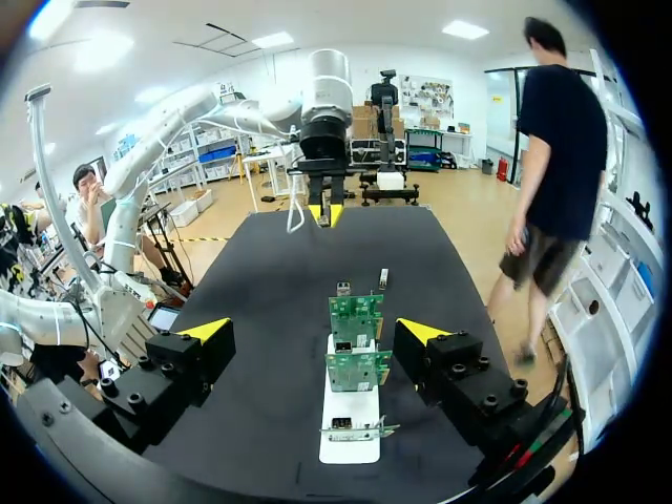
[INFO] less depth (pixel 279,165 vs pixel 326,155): pixel 326,155
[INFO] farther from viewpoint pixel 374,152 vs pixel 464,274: pixel 374,152
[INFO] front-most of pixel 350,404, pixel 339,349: pixel 350,404
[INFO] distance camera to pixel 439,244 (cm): 55.5
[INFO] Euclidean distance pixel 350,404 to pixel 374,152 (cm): 346.9
